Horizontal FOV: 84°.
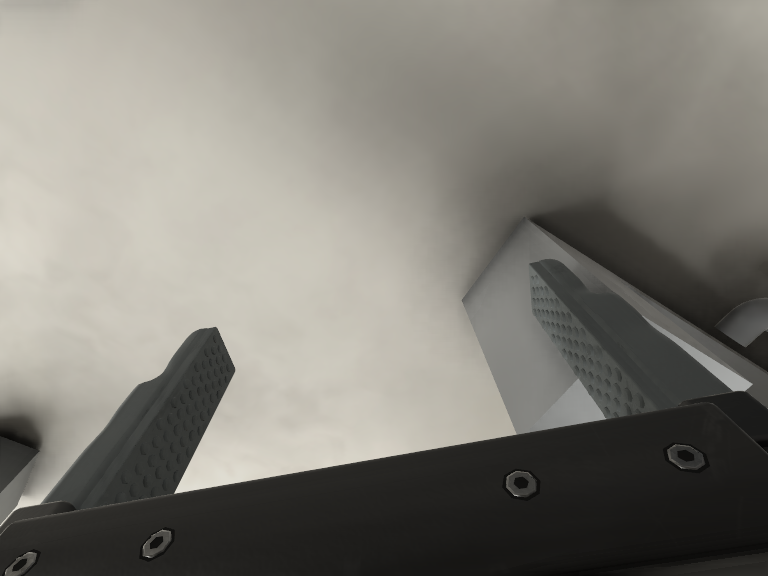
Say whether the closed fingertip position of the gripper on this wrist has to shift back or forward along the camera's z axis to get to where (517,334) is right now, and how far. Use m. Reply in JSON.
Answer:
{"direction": "forward", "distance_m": 0.022}

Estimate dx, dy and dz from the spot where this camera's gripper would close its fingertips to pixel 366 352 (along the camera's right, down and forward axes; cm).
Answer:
(-0.7, 2.7, 10.1)

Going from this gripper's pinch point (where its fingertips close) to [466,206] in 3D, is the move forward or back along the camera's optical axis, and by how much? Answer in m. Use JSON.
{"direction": "forward", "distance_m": 0.064}

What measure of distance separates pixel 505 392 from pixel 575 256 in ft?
0.21

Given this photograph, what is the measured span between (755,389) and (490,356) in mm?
175

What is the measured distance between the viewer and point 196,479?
0.966ft

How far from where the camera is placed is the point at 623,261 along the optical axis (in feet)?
0.76

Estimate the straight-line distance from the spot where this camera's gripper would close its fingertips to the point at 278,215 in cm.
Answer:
9.5

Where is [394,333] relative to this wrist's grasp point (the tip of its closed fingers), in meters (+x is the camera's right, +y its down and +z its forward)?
(0.010, 0.015, 0.095)

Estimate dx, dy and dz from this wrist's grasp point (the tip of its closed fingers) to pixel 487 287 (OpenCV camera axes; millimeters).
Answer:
(57, -11, 66)

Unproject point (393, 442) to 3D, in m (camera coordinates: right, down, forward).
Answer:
(0.006, 0.103, 0.283)

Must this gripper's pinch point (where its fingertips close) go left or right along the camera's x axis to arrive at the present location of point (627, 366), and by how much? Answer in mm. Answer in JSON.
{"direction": "right", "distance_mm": 55}

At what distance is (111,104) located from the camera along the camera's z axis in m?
0.19

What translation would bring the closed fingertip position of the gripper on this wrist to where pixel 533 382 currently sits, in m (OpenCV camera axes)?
(0.057, 0.022, -0.002)

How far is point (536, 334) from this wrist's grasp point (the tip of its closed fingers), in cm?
6.3

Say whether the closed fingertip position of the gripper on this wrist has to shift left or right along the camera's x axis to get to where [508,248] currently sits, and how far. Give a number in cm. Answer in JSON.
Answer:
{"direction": "right", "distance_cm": 6.7}

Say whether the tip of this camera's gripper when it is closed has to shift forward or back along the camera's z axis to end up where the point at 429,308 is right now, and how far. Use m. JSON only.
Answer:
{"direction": "forward", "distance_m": 0.089}

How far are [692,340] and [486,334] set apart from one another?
0.08 metres

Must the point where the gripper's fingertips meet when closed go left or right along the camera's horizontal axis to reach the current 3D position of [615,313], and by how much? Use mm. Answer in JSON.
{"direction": "right", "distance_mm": 61}

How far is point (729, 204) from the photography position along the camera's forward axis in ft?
0.72
